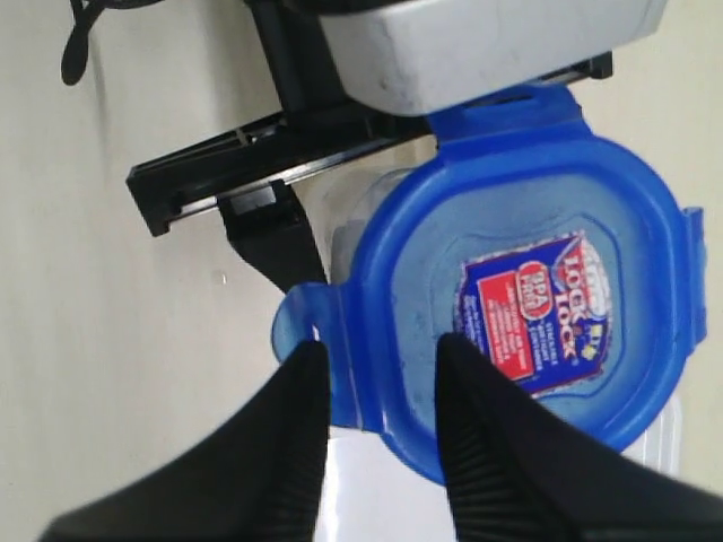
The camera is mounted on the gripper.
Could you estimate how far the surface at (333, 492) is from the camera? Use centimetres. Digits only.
30.4

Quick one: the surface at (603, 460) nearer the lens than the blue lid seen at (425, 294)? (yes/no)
yes

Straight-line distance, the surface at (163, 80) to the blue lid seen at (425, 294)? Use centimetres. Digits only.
18.5

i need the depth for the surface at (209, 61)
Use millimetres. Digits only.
255

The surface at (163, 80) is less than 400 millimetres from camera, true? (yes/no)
yes

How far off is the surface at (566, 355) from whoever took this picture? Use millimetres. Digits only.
135

